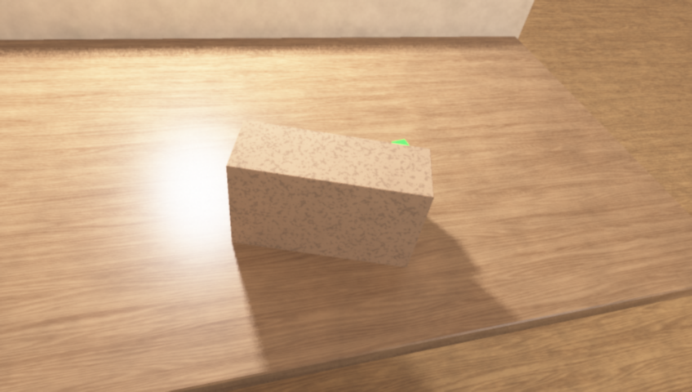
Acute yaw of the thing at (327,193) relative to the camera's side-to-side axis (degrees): 5
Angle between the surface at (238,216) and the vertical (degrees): 0
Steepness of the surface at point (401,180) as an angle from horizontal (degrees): 0
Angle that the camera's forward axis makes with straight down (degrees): 44
